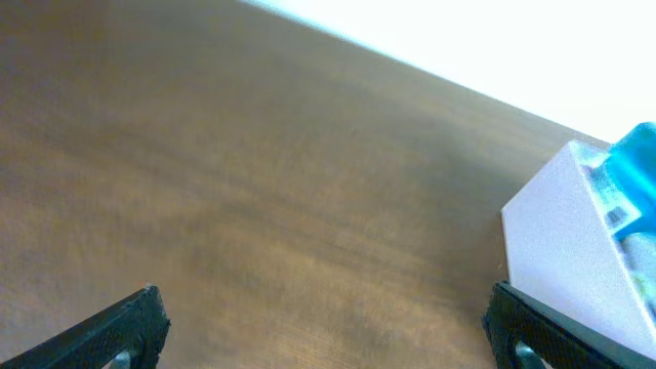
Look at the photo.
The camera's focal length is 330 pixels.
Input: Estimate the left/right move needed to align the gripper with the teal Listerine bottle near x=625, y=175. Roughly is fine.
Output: Right by 0.21 meters.
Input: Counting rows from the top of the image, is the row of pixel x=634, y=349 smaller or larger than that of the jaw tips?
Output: Larger.
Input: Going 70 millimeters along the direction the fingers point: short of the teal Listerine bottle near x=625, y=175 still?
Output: Yes.
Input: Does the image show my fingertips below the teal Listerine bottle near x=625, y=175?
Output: Yes.
